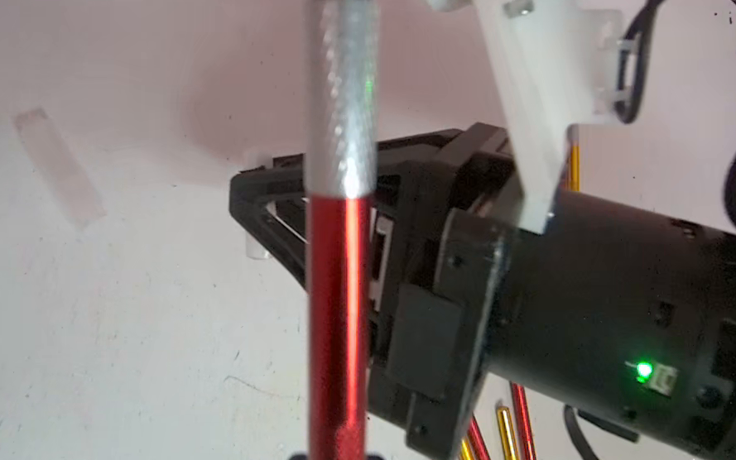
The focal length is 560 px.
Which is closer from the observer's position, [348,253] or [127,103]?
[348,253]

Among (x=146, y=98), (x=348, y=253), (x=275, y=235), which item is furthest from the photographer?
(x=146, y=98)

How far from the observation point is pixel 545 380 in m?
0.161

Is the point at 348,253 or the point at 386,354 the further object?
the point at 386,354

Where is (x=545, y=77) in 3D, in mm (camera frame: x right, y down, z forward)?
(44, -36, 140)

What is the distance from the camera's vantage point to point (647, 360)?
0.147m

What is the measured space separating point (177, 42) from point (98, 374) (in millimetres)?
133

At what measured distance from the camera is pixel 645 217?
160mm

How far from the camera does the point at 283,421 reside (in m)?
0.266

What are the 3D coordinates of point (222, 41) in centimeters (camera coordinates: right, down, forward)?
(-6.8, -8.3, 24.9)

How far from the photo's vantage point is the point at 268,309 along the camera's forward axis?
262 mm

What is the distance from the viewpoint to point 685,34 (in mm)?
611

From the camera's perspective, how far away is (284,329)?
26.7 cm

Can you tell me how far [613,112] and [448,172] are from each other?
1.76 inches

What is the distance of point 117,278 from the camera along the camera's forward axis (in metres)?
0.217

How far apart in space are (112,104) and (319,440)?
7.35 inches

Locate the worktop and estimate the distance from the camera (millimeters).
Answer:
(47, 420), 200 millimeters
